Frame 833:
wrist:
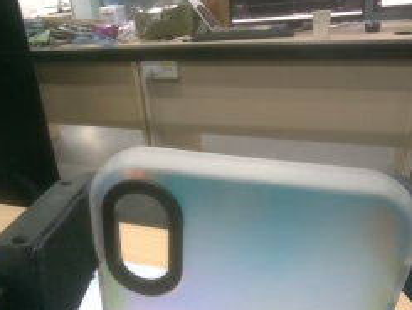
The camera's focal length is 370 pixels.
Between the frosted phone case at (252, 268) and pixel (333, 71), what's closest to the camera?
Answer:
The frosted phone case at (252, 268) is the nearer one.
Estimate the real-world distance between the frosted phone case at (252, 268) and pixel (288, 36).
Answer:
About 1.54 m.
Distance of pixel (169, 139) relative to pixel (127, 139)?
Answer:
~0.67 m
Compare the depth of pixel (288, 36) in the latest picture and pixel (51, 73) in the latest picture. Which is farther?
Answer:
Probably pixel (51, 73) in the latest picture.
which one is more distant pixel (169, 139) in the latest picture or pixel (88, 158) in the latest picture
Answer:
Pixel (88, 158) in the latest picture is further.
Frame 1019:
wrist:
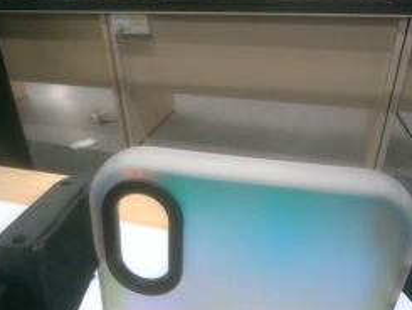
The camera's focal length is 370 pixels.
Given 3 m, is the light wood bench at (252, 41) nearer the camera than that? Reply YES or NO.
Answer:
YES
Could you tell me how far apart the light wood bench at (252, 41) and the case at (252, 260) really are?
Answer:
Close to 1.50 m.
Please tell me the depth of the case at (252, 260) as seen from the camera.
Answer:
Estimated at 0.08 m.
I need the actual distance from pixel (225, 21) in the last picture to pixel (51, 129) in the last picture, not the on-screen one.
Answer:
That's roughly 1.28 m.
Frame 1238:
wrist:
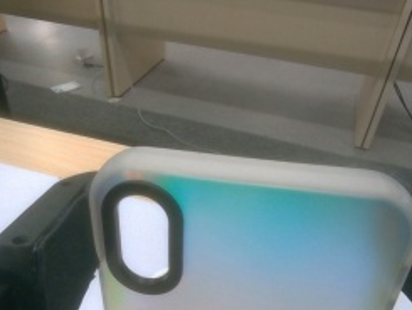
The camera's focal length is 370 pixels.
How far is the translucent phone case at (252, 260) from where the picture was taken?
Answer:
That's 0.08 m.
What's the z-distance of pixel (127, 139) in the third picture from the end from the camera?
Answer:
Approximately 2.41 m.
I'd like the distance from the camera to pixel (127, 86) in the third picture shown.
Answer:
It's 1.87 m away.
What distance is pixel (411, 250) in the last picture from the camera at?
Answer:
It's roughly 0.07 m from the lens.
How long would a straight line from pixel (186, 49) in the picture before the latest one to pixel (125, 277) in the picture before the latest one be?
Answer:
That's roughly 1.58 m.
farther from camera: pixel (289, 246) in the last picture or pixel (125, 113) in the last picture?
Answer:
It would be pixel (125, 113) in the last picture.
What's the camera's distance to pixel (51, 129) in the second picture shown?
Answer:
Estimated at 2.18 m.
